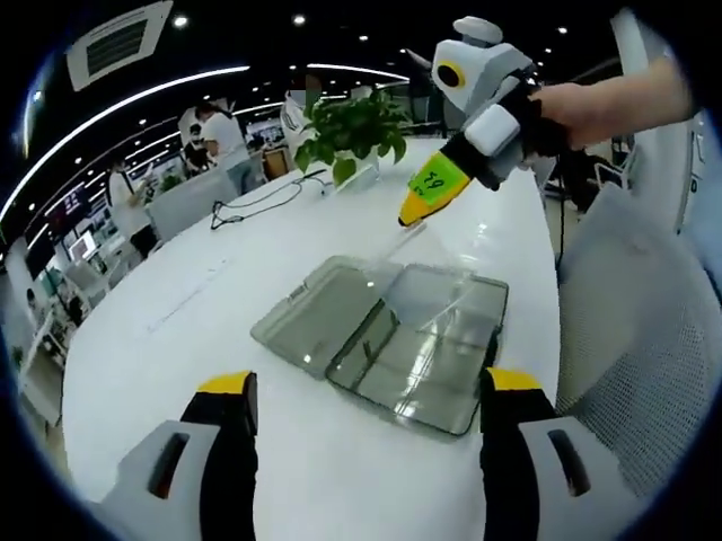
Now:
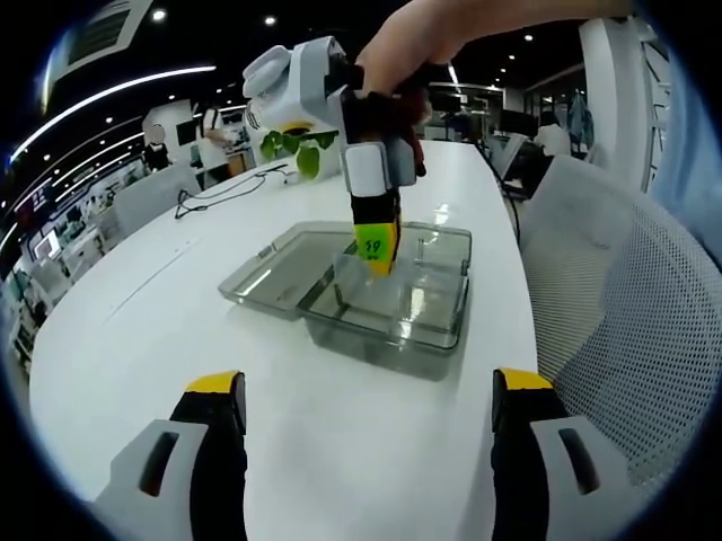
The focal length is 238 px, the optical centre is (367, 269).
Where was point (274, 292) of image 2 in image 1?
[305, 346]
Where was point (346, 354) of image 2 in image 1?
[370, 413]
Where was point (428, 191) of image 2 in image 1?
[470, 208]
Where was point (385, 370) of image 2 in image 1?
[404, 432]
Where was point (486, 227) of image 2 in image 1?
[528, 259]
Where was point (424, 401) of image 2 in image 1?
[434, 465]
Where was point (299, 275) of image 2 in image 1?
[329, 326]
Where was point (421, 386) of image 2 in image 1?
[434, 450]
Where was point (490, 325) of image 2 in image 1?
hidden
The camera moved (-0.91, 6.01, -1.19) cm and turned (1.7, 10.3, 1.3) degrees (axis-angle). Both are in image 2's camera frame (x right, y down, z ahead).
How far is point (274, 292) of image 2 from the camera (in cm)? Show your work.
In image 1: (305, 346)
Lens distortion: small
Corrected for the turn = (305, 346) rotated by (-1.7, -10.3, -1.3) degrees = (258, 361)
Shift in y = 361 - 292 = 69 px
Pixels from centre = 361 - 269 = 92 px
Depth = (focal length * move down - pixels from centre * move ahead) / shift = (238 * 6.01 - 92 * (-1.19)) / 69 = (1430.38 - (-109.48)) / 69 = 1539.86 / 69 = 22.3 cm
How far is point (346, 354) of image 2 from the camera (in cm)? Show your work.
In image 1: (370, 413)
Lens distortion: too large to triangulate
Depth ≈ 18.4 cm
